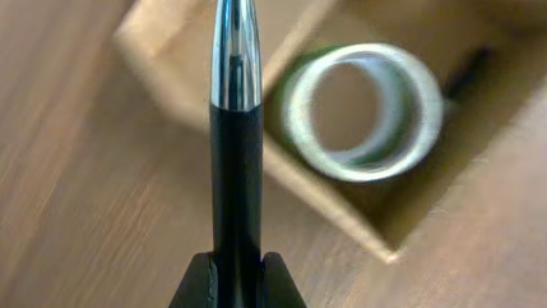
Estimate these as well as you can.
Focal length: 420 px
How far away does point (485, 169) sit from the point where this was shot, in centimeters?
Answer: 34.6 cm or so.
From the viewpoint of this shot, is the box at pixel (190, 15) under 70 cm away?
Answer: yes
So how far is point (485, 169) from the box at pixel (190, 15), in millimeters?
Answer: I'd say 277 mm.
